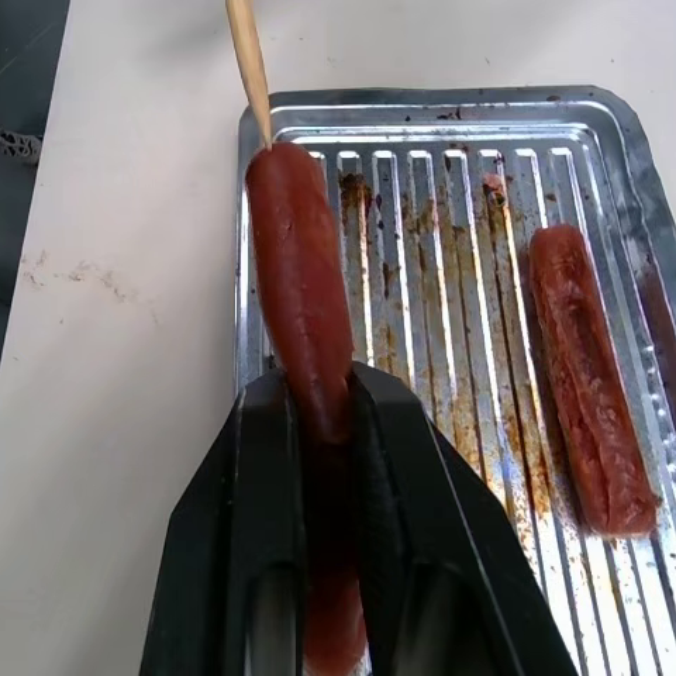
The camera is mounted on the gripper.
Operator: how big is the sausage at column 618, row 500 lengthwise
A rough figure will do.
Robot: Around 4 inches
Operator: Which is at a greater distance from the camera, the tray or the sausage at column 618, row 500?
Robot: The tray
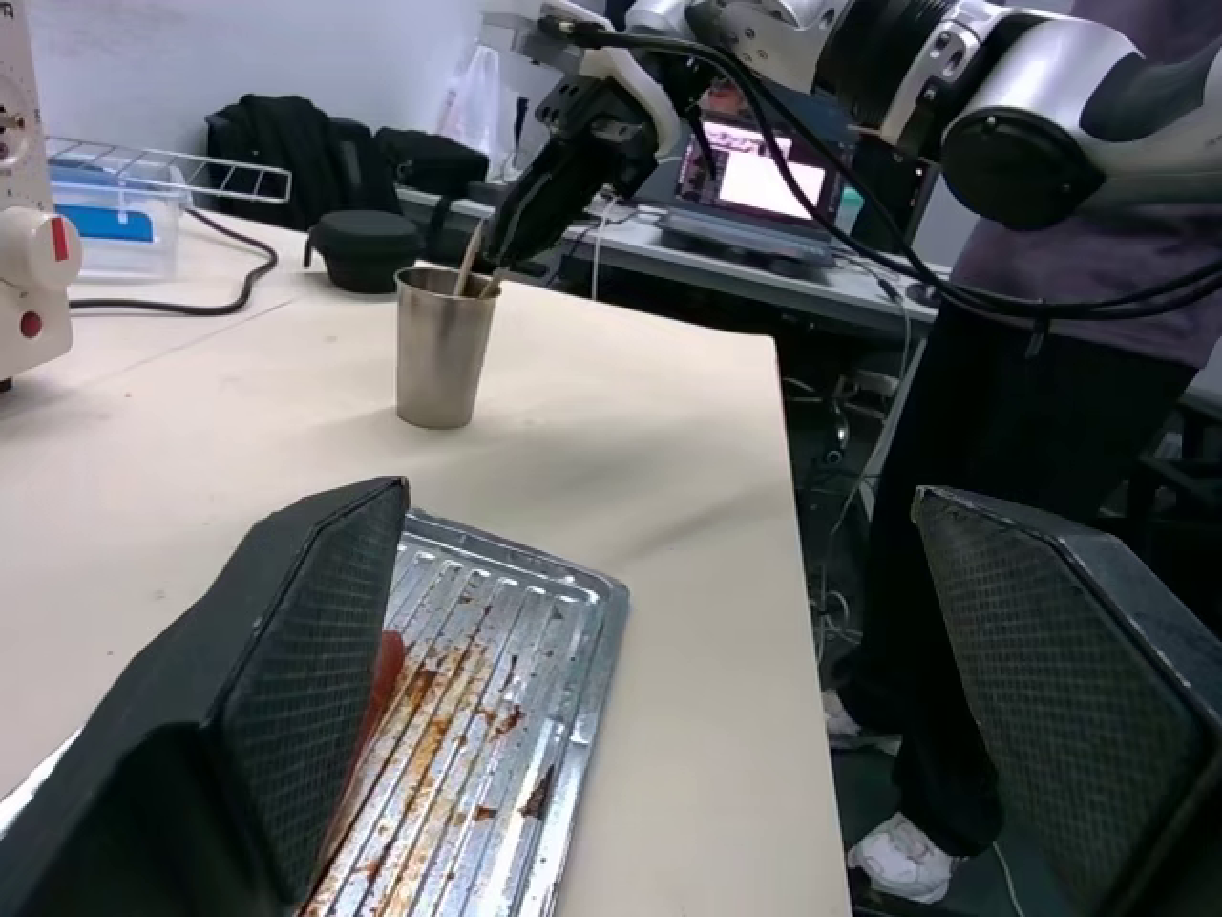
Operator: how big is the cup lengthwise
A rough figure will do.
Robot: Around 4 inches
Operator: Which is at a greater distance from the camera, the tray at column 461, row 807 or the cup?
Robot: The cup
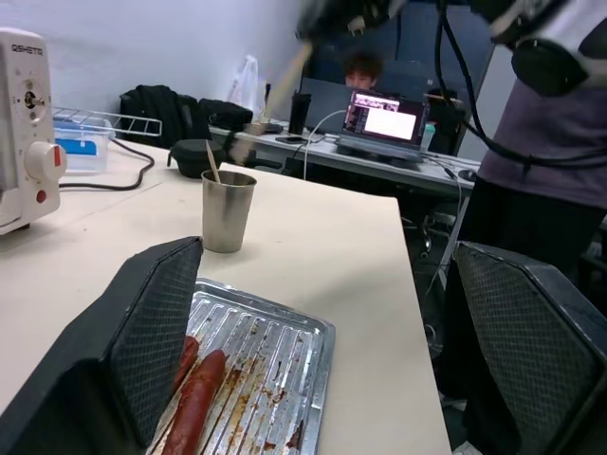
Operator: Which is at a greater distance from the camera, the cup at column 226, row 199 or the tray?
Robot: The cup
